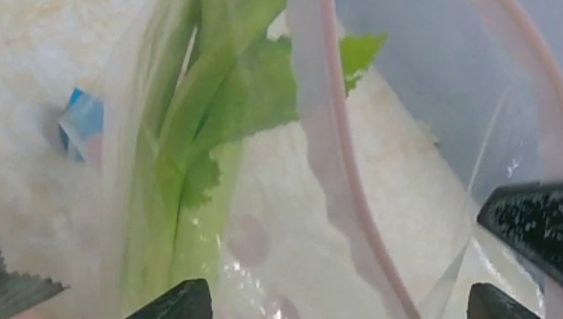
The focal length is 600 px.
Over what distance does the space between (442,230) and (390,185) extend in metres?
0.074

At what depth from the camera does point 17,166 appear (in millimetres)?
409

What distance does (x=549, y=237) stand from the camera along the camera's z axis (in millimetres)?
177

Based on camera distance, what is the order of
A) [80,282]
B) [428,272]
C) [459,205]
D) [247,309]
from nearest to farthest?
[80,282] → [247,309] → [428,272] → [459,205]

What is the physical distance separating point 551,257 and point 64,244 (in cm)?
31.8

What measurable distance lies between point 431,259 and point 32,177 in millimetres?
357

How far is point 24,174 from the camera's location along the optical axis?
410mm

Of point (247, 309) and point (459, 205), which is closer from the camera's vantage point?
point (247, 309)

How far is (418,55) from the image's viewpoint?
0.667 m

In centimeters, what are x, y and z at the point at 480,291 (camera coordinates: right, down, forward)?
(4.5, 3.0, 13.1)

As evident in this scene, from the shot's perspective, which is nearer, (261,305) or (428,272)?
(261,305)

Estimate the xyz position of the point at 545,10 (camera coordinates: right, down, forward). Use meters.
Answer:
(0.253, -0.143, 0.571)

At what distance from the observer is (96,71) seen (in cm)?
47.1

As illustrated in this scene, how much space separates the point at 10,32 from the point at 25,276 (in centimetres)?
23.6

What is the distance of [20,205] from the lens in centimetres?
39.9

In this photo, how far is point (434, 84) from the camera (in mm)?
673

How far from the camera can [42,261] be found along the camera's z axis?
0.390 m

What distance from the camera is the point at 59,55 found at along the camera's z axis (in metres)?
0.461

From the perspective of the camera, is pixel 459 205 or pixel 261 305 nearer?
pixel 261 305

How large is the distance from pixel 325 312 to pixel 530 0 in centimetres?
35.8

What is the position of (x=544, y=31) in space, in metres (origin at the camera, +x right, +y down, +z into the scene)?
(0.256, -0.125, 0.579)

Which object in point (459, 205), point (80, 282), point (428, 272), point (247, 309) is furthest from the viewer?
point (459, 205)

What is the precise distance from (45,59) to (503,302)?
41.0cm
